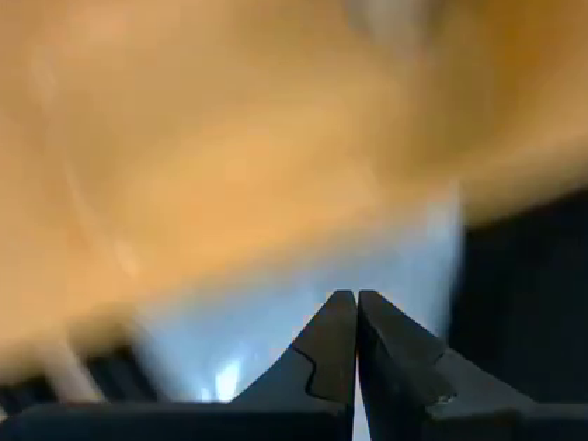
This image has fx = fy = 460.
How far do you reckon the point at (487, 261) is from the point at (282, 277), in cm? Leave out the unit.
11.2
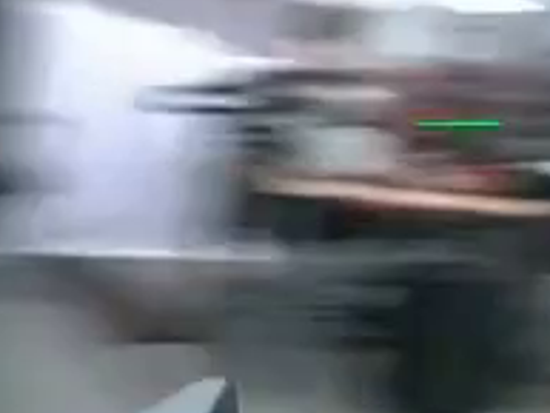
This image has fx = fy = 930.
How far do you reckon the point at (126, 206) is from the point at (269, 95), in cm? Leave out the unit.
89.8
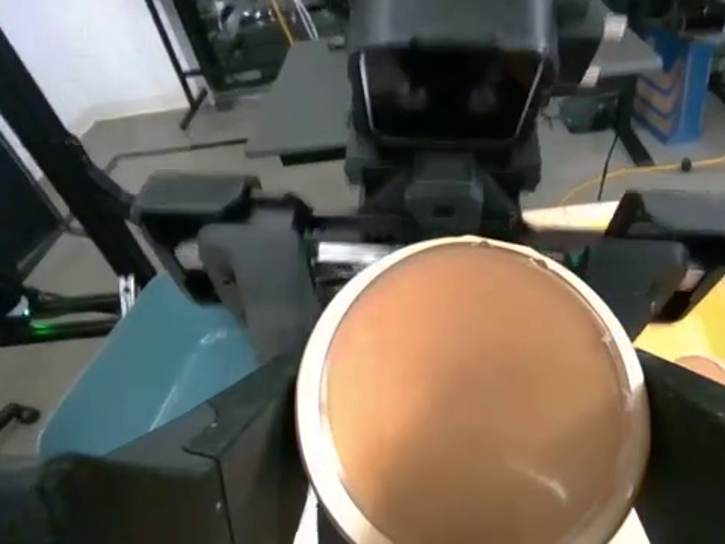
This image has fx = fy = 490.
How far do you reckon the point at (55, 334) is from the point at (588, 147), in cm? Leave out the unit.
244.7
